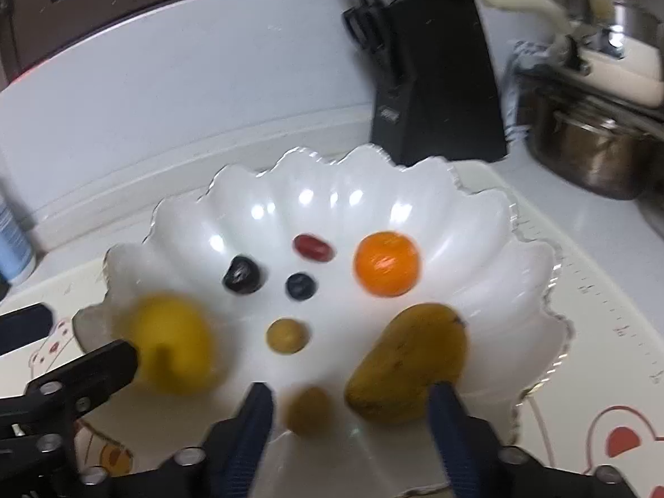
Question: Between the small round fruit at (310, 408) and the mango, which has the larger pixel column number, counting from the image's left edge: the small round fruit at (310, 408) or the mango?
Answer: The mango.

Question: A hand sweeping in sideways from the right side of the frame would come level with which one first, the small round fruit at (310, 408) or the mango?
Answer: The mango.

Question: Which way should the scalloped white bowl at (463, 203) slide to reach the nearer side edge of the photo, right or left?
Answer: Right.

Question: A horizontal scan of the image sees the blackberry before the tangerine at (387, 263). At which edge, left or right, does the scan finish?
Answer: Right.

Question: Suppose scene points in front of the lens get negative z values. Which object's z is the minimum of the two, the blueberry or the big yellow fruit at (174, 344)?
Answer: The blueberry.

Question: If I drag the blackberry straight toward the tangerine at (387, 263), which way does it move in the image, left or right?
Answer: Right.

